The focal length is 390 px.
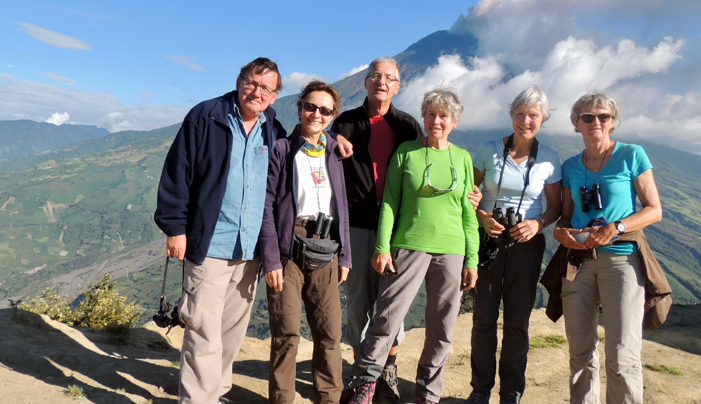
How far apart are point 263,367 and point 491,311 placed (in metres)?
3.81

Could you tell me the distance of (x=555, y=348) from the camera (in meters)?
6.83

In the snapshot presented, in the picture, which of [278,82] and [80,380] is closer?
[278,82]

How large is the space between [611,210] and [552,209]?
634 mm

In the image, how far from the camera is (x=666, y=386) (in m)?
5.33

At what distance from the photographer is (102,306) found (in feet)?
37.6

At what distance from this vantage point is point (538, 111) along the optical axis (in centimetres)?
402

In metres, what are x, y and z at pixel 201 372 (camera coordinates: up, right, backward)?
(-1.53, -1.34, -3.54)

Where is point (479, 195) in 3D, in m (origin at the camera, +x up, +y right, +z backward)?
(0.07, 1.35, -4.14)

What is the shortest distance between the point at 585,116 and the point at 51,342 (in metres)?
8.76

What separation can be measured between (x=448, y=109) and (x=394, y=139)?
86 centimetres

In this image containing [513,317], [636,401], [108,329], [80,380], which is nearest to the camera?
[636,401]

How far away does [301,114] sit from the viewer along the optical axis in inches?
157

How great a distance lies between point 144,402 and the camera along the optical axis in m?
4.26

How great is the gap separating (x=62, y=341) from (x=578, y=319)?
8.16 m

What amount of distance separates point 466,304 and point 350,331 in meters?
16.1

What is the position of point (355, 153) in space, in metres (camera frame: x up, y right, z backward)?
(0.56, 0.05, -4.53)

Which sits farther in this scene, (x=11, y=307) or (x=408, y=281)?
(x=11, y=307)

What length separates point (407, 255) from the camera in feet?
13.0

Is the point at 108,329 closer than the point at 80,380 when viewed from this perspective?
No

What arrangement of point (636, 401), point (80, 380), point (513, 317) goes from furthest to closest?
point (80, 380), point (513, 317), point (636, 401)

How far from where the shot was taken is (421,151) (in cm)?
409

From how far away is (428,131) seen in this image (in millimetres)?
4062
